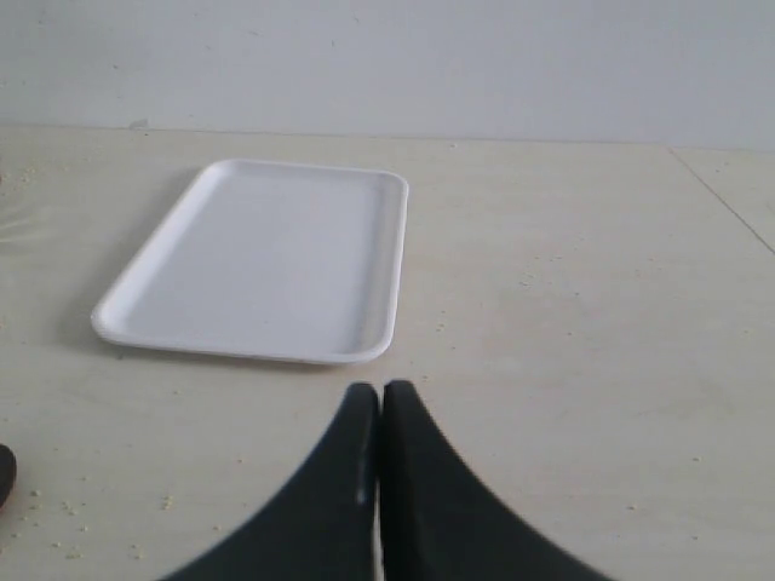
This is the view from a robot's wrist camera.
Query: Where does the tray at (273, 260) sit, left or right, with respect to the gripper? Answer in JSON.
Result: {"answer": "left"}
Query: Along the gripper's pointing direction, how far is the fingertip plane from the tray? (Unit: m) Answer in JSON.
Result: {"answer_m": 0.338}
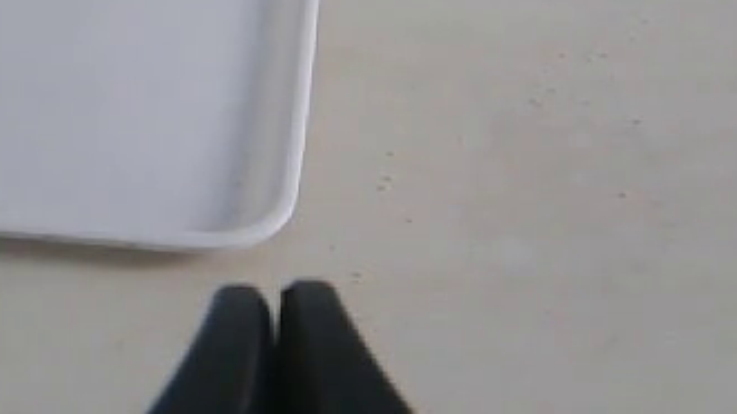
Query: Where does the tray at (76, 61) sit, left or right, with respect to the gripper? Answer in JSON.
Result: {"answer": "left"}
Query: Along the gripper's pointing direction, how far is the fingertip plane from the tray? (Unit: m) Answer in JSON.
Result: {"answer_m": 0.338}
